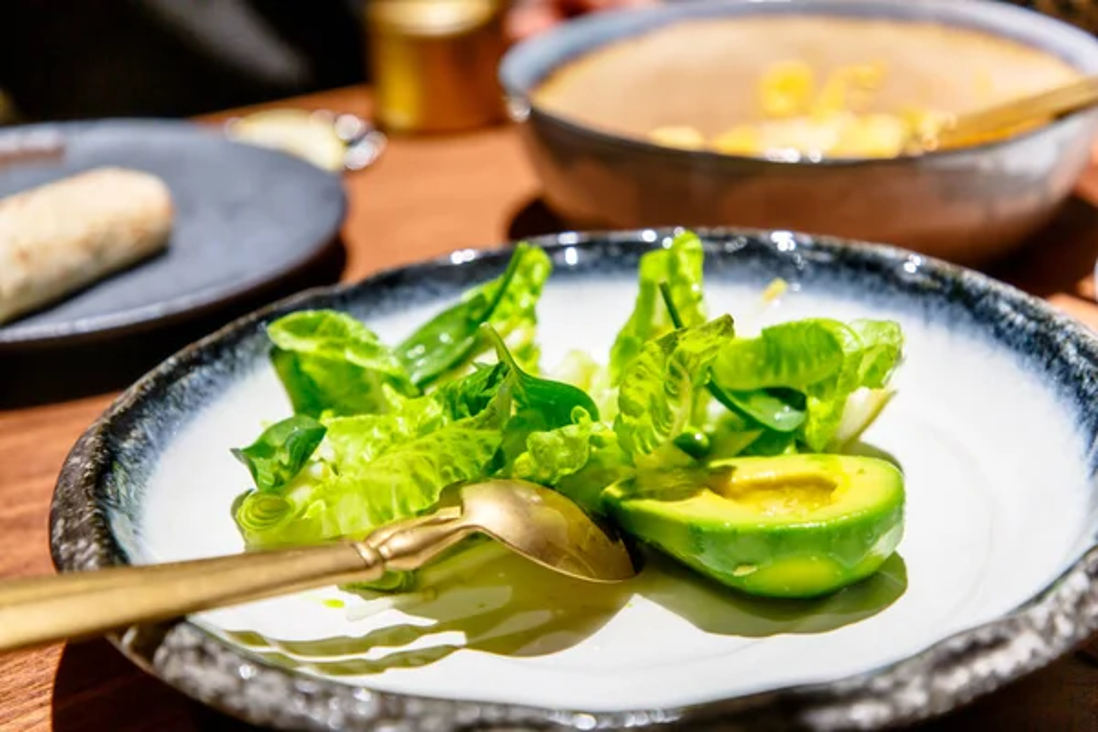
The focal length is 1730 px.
(1) What's the depth of the green lettuce leaf at (374,480) in this frame, in cm? Just the number.
Solution: 53.8
(2) Measure the romaine lettuce at (650,304) to the green salad at (595,425), straight line. Answer in cm. Just the number.
Solution: 7.5
(3) How far away from the viewer does the romaine lettuce at (650,304) sit, in cm? Just the number.
Solution: 60.8
(4) what depth is the point at (970,579) at
Answer in cm. Just the number.
Solution: 52.6
(5) quick q: the point at (1049,262) farther from cam than the point at (979,527)?
Solution: Yes.
